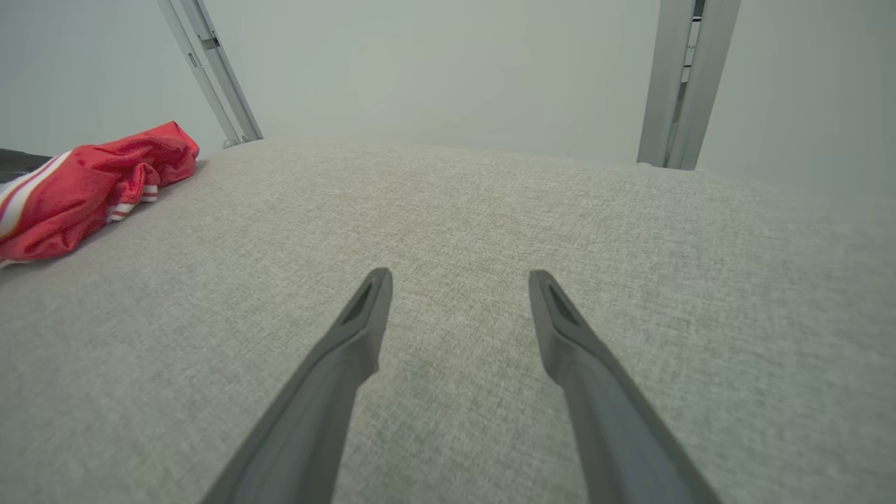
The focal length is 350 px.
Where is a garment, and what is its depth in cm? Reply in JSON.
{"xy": [92, 178], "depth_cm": 25.5}
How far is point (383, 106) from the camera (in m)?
0.684
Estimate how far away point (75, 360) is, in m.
0.149
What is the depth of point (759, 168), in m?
0.416
